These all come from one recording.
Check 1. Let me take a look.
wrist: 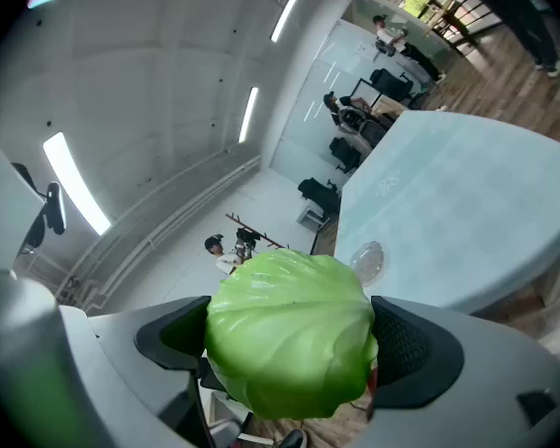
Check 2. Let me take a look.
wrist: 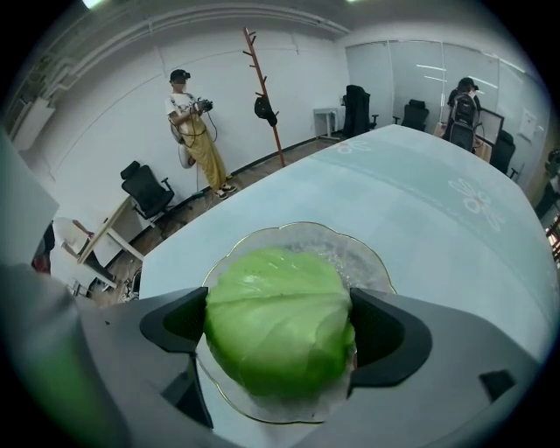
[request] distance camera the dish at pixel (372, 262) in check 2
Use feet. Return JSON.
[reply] {"value_ft": 0.4}
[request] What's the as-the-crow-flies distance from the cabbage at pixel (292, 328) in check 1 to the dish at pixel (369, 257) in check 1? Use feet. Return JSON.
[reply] {"value_ft": 1.6}
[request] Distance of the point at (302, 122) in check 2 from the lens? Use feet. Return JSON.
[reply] {"value_ft": 7.5}
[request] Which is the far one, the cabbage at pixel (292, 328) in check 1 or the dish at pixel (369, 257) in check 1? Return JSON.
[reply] {"value": "dish"}
